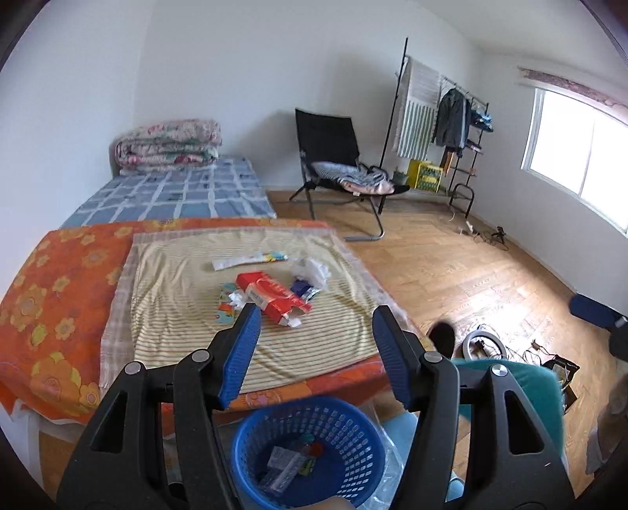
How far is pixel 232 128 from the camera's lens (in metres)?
1.474

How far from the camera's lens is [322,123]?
5.245 ft

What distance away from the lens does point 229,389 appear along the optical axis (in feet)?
0.224

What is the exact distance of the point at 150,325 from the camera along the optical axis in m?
0.328

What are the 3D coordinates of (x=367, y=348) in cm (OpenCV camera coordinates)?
(9.4, 17.9, 40.1)

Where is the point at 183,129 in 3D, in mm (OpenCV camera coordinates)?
(-703, -637, 1054)

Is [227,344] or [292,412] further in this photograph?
[292,412]

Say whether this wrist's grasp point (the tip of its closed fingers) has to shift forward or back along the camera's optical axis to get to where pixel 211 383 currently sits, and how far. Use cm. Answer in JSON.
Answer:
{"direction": "back", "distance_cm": 6.6}

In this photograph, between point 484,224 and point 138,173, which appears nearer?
point 138,173

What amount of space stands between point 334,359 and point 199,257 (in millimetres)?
369

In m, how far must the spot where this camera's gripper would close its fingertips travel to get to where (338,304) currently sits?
0.368

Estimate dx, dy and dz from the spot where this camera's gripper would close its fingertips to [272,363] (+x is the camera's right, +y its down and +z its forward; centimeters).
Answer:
(-6.5, 14.3, 20.8)

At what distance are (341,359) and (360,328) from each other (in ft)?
0.274

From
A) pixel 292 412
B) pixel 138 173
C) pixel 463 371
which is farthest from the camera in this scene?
pixel 138 173

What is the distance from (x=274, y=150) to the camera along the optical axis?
65.88 inches

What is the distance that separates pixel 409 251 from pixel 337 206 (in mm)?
661

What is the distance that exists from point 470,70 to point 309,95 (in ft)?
6.416

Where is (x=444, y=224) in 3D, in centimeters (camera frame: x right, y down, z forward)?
(114.9, -20.3, 192.0)

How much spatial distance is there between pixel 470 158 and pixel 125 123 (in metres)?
3.122

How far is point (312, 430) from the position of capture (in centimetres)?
40.4

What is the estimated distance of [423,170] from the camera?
5.939ft

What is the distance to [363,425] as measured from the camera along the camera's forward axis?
318 millimetres

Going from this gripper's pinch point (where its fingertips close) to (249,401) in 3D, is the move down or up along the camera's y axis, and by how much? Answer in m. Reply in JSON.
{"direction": "down", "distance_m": 0.180}

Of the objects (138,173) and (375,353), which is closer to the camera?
(375,353)

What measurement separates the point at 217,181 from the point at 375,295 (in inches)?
37.39

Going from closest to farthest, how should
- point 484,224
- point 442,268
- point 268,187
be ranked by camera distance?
point 442,268 → point 268,187 → point 484,224

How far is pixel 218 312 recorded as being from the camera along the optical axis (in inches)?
15.59
